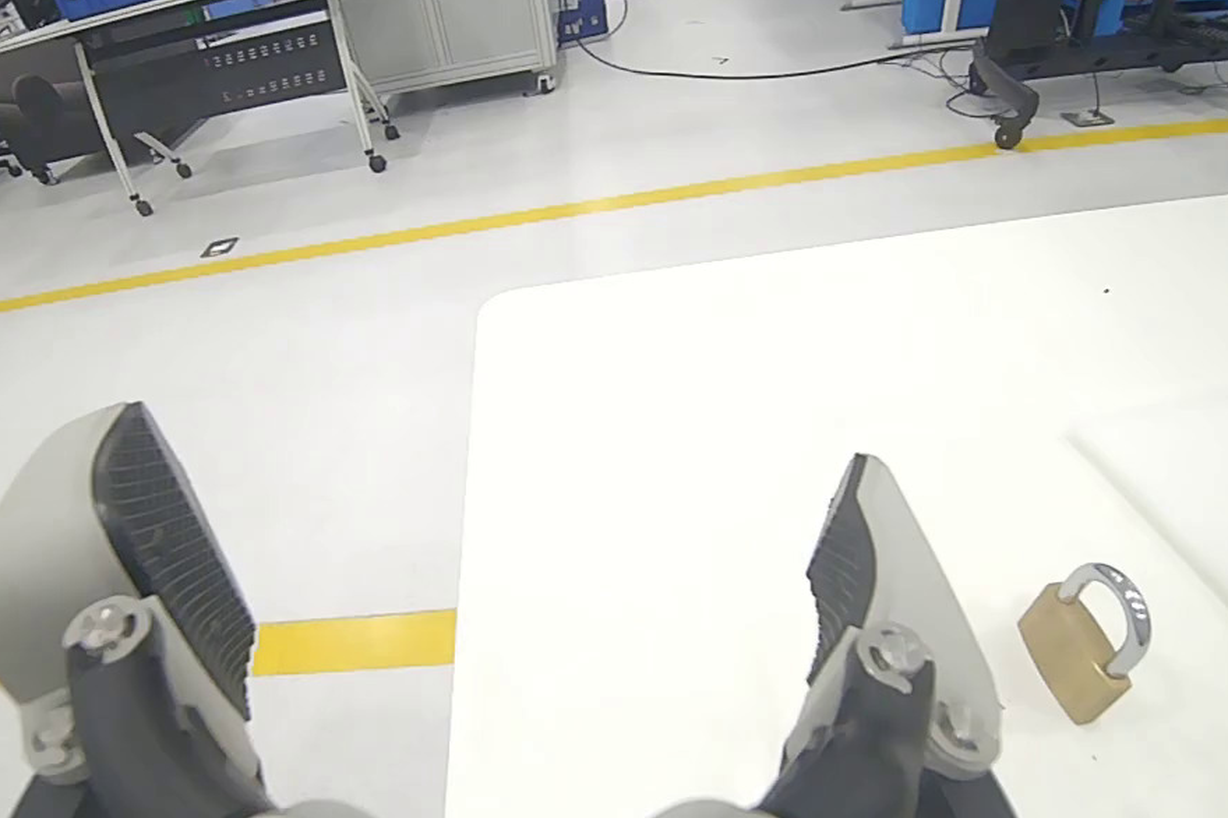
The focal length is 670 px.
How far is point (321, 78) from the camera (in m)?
2.817
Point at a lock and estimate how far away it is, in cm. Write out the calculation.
Location: (1086, 644)
Opposite edges: (1057, 582), (1127, 691)
Size in pixels = √((1127 - 1057)² + (691 - 582)²) = 130 px
Actual size ≈ 4.4 cm
Distance from the camera = focal length × actual size / size in pixels = 670 × 4.4 / 130 = 22.7 cm
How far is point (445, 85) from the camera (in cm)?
346.2
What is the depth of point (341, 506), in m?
1.454
